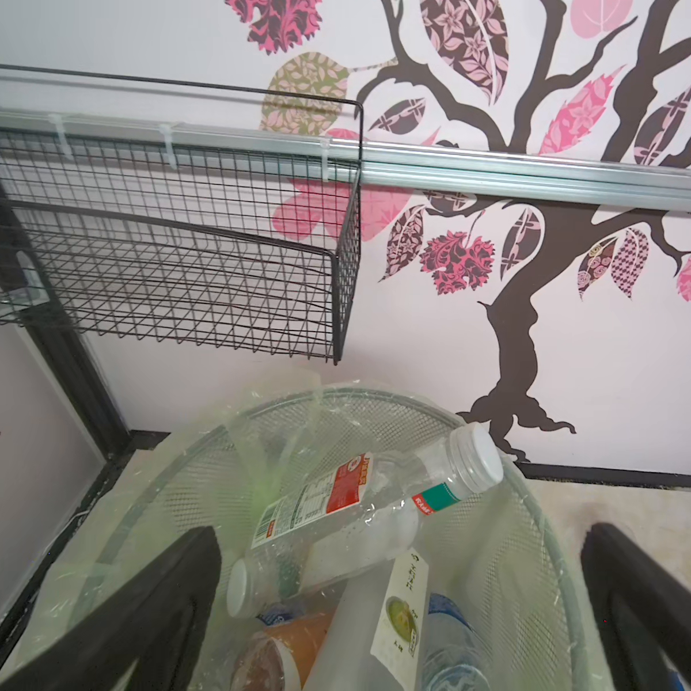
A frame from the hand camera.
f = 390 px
the white cap at (473, 454) real width ... 0.03 metres
camera range to the white cap at (473, 454) ... 0.24 metres
